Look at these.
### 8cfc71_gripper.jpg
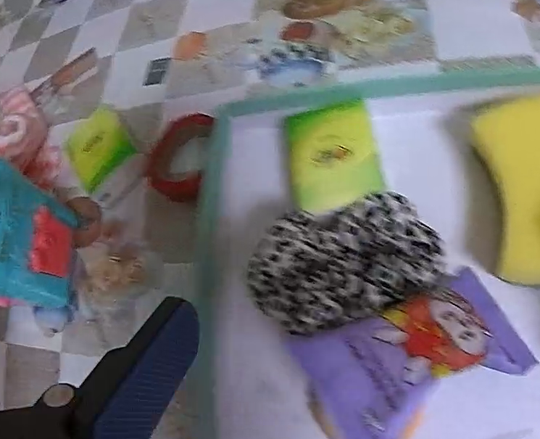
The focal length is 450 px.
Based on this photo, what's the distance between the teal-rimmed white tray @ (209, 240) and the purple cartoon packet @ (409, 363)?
About 12.2 centimetres
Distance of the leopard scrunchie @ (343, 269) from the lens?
About 21.0 centimetres
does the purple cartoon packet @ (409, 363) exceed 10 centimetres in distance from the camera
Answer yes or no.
Yes
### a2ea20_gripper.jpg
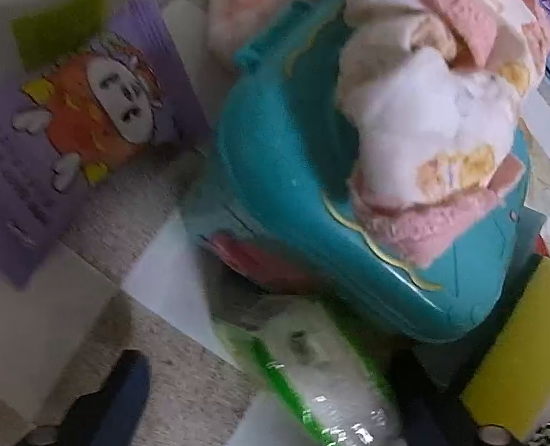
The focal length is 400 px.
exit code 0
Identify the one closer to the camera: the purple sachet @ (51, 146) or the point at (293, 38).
The point at (293, 38)
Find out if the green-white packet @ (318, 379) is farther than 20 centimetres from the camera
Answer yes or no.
No
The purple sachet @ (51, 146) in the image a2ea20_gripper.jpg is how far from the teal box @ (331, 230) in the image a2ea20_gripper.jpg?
About 9.1 centimetres
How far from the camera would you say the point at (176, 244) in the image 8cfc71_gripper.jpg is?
About 27.5 centimetres
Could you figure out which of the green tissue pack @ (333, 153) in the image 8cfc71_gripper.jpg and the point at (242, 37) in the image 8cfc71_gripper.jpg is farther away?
The point at (242, 37) in the image 8cfc71_gripper.jpg
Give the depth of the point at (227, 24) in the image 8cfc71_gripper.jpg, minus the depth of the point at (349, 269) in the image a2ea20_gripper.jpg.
25.4 centimetres
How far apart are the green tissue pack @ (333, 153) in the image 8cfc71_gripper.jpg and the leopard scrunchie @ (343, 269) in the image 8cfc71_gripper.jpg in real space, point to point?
About 6.2 centimetres
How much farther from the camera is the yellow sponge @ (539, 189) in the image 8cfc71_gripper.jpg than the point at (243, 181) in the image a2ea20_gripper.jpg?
10.9 centimetres
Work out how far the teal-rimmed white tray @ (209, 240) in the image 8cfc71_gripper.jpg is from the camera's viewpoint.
About 24.0 centimetres
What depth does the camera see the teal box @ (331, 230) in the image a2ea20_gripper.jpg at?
About 7.3 centimetres
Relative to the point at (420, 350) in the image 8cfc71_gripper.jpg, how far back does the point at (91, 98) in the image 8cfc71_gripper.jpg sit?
About 18.4 centimetres
